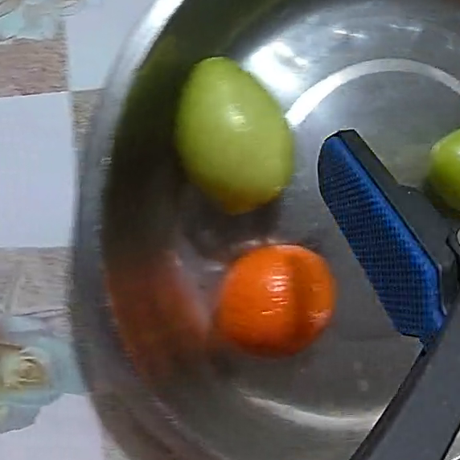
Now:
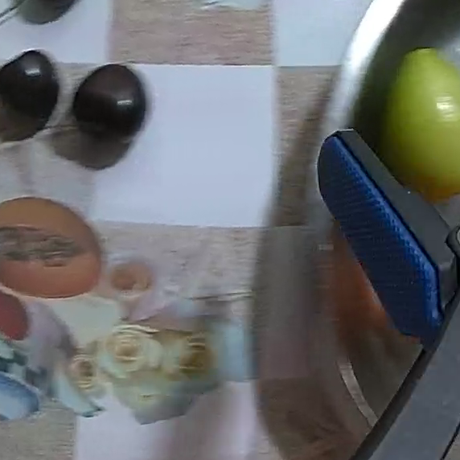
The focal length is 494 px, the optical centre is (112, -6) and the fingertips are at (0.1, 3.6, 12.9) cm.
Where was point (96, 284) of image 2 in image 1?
out of view
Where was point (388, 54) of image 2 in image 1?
[163, 68]
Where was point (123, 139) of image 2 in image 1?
out of view
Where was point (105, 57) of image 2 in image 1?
out of view
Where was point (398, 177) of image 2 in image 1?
[191, 191]
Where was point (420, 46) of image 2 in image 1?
[213, 54]
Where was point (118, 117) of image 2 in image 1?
out of view
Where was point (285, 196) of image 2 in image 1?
[83, 216]
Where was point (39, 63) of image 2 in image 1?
out of view
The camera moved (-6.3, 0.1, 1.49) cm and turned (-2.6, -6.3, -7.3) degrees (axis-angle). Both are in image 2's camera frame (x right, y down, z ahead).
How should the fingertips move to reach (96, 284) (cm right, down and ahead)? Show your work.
In image 1: out of view, so can't triangulate
Depth by eye ≈ 16.1 cm
Right of the camera ≈ -0.6 cm
Down from the camera ≈ 10.8 cm
From the fingertips = (right, down, depth) - fingertips = (-0.6, 10.8, 16.1) - (0.1, 3.6, 12.9) = (-0.7, 7.2, 3.2) cm
If I closed now, would that point be between the fingertips? no
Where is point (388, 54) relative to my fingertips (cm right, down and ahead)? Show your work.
In image 1: (163, 68)
Lens distortion: too large to triangulate
Depth by eye ≈ 15.2 cm
Right of the camera ≈ 9.6 cm
Down from the camera ≈ 2.1 cm
From the fingertips = (right, down, depth) - fingertips = (9.6, 2.1, 15.2) - (0.1, 3.6, 12.9) = (9.5, -1.5, 2.3) cm
If I closed now, would that point be between the fingertips? no
